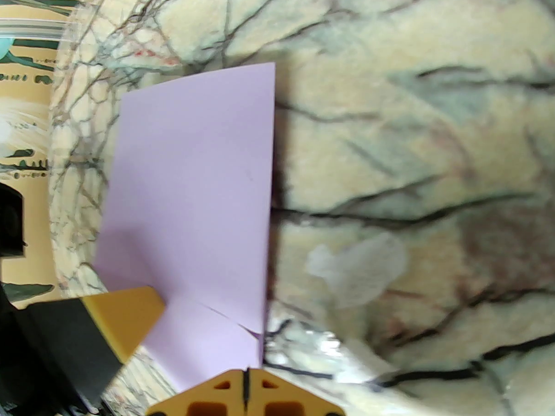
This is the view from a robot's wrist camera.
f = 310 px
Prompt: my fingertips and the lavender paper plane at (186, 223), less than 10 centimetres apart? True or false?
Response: True

